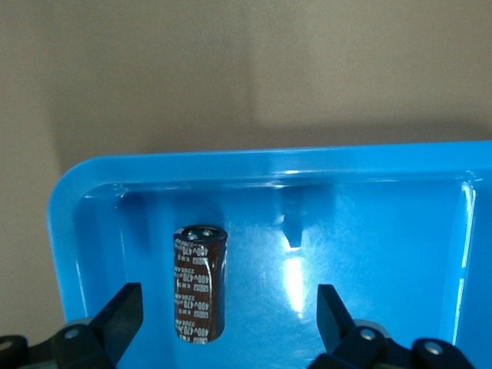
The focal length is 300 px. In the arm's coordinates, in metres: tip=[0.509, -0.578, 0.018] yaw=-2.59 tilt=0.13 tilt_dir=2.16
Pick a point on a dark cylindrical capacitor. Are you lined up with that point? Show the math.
Dark cylindrical capacitor: at (198, 282)
Spot straight below the gripper: (231, 277)
Offset right in the image ≈ -0.015 m
Offset up in the image ≈ 0.013 m
Image right, in the arm's axes = (cos(yaw), sin(yaw)) = (cos(-2.59), sin(-2.59)) = (-0.852, -0.524)
Image up, in the arm's axes = (-sin(yaw), cos(yaw)) = (0.524, -0.852)
Move = offset right · image right + offset up · image up = -0.015 · (-0.852, -0.524) + 0.013 · (0.524, -0.852) = (0.020, -0.003) m
Goal = tip + move = (0.509, -0.578) + (0.020, -0.003) = (0.529, -0.581) m
Distance to move = √(0.020² + (-0.003)²) = 0.02022 m
Lined up (within 0.02 m)? 0.02022 ≥ 0.02, so no
